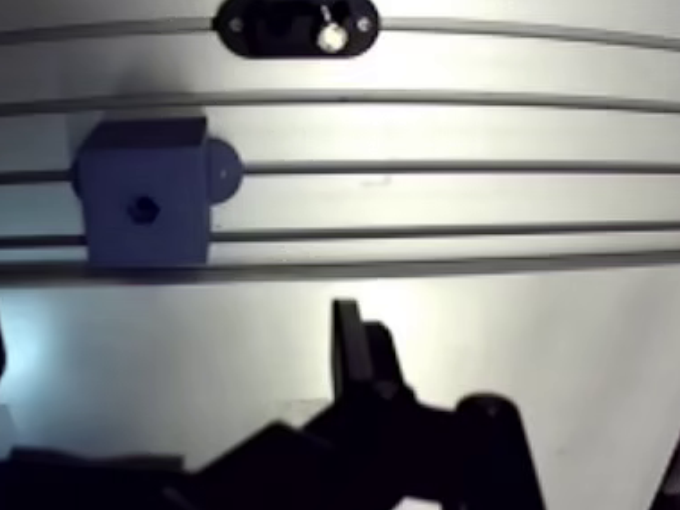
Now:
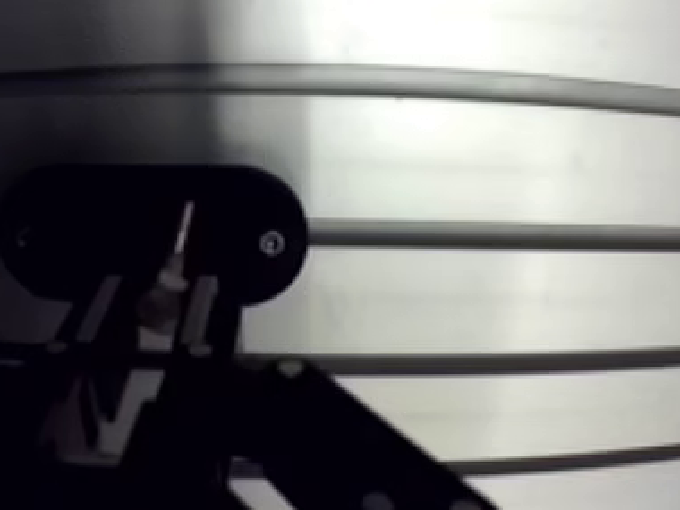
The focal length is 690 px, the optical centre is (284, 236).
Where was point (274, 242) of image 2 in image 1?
[365, 25]
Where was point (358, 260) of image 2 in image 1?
[402, 38]
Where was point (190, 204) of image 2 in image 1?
[324, 6]
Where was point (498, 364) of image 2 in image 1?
[475, 101]
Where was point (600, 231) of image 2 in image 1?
[522, 29]
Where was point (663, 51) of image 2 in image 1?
out of view
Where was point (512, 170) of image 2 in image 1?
out of view
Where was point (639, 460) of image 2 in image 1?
[563, 172]
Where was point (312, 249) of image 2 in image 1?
[379, 32]
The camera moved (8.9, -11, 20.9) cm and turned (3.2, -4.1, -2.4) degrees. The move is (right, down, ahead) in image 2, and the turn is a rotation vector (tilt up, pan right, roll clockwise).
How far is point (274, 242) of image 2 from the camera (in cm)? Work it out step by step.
Same point in image 1: (365, 25)
Lens distortion: too large to triangulate
Depth by eye ≈ 21.5 cm
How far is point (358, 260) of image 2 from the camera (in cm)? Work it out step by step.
Same point in image 1: (402, 38)
Lens distortion: too large to triangulate
Depth by eye ≈ 22.7 cm
